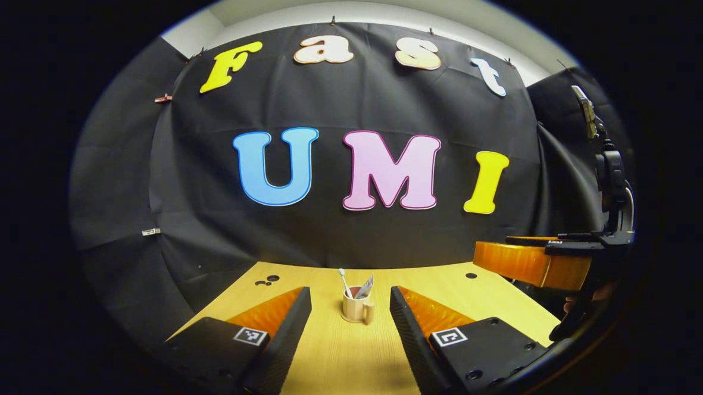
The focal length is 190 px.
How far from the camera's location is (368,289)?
46.6 centimetres

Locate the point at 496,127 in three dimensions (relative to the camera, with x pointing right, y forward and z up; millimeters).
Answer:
(640, 609, 362)

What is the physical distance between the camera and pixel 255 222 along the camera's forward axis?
2.351ft

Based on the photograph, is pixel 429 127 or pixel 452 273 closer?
pixel 429 127

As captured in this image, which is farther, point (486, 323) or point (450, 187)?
point (450, 187)

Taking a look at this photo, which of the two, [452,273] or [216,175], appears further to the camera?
[452,273]

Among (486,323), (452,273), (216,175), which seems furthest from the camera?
(452,273)

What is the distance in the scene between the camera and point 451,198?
69.4 cm

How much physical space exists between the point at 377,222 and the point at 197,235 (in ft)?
2.591

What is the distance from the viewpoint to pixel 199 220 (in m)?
0.637

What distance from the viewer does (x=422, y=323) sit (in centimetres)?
8.6

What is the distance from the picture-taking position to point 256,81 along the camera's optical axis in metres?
0.572

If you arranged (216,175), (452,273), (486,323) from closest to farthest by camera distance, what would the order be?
(486,323) < (216,175) < (452,273)

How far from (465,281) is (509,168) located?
61.1cm

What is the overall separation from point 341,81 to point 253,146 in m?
0.426

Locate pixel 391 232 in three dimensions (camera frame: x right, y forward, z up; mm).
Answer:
(160, 728, -155)

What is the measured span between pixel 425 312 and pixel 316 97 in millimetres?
735

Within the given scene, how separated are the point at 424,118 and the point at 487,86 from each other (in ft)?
1.452

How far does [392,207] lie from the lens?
69.6 cm

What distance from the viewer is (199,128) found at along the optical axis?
1.902 feet

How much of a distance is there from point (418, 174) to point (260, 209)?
0.618 m

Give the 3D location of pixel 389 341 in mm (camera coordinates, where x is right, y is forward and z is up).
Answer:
(100, 357, -427)

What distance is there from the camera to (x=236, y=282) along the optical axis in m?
0.593
